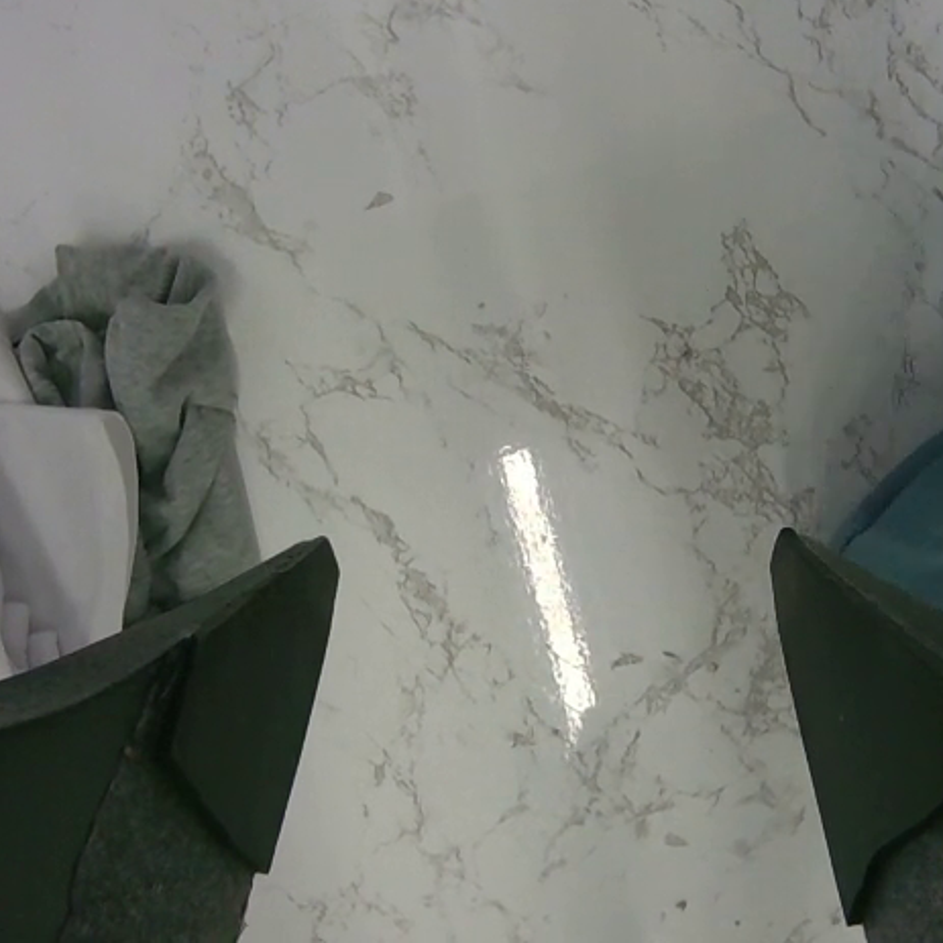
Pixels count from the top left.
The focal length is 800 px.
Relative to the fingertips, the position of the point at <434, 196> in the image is higher.
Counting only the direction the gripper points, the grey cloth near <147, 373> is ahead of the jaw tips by 15 cm.
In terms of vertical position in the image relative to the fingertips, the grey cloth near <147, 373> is further up.
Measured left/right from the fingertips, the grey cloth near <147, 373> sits 16 cm left.
